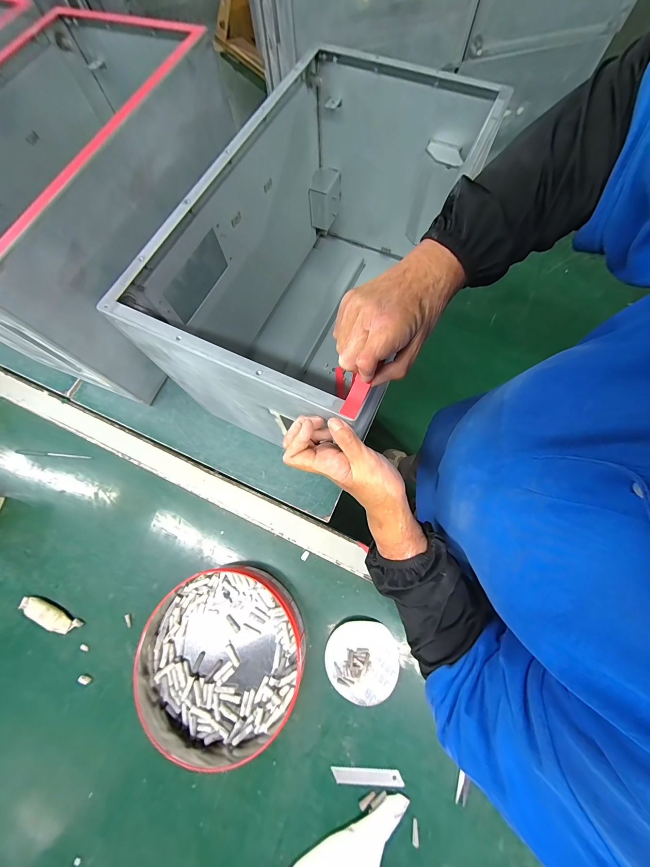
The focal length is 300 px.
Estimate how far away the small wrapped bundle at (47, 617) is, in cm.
52.9
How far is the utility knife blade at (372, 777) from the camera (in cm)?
46.9
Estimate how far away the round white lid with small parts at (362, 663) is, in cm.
50.3
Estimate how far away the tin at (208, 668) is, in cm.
49.0
